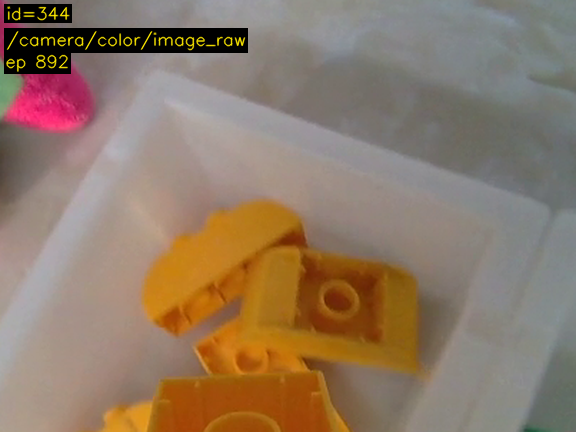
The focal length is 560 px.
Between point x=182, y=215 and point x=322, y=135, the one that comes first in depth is point x=322, y=135.
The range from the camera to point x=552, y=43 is 25.4cm.
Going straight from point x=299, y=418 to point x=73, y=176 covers 19.4cm.
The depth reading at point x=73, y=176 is 25.7cm.
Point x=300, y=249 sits 19.6cm from the camera.
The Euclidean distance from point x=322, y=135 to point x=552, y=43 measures 14.7cm.
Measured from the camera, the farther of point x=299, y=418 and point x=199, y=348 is point x=199, y=348.
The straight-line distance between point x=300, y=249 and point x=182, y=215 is 4.7cm.
